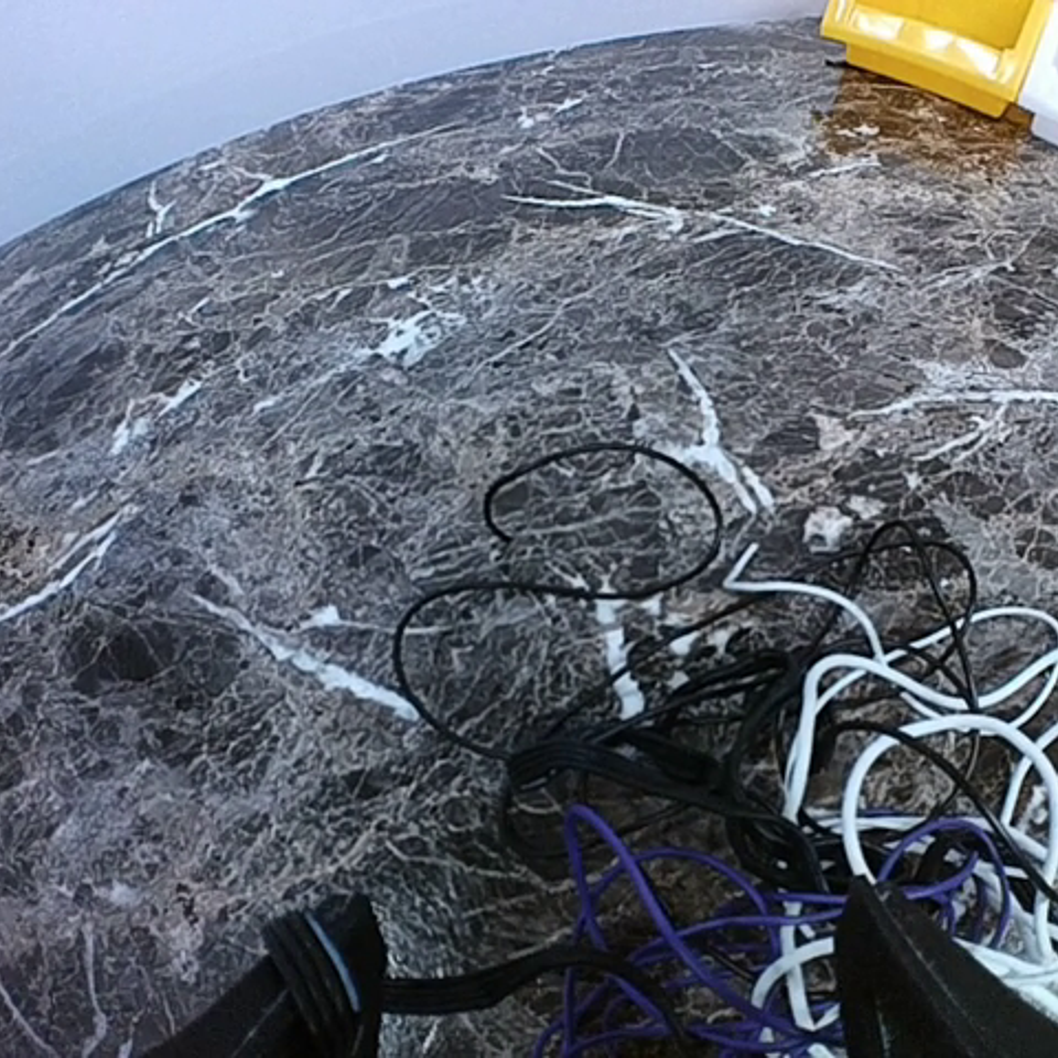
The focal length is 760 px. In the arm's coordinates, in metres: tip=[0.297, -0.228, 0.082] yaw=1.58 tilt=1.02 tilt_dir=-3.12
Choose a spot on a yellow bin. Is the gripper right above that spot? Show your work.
Yellow bin: at (962, 49)
Where the gripper would land: (617, 955)
Error right in the picture ≈ 0.200 m
Error up in the picture ≈ 0.389 m
Picture right, in the arm's axes = (cos(yaw), sin(yaw)) = (cos(1.58), sin(1.58)) = (-0.009, 1.000)
Picture up, in the arm's axes = (-sin(yaw), cos(yaw)) = (-1.000, -0.009)
Move = error right · picture right + error up · picture up = 0.200 · (-0.009, 1.000) + 0.389 · (-1.000, -0.009) = (-0.391, 0.196) m
Goal = tip + move = (0.297, -0.228) + (-0.391, 0.196) = (-0.094, -0.032) m
Length of the move = √((-0.391)² + 0.196²) = 0.437 m
Lined up (within 0.02 m)? 0.437 ≥ 0.02, so no
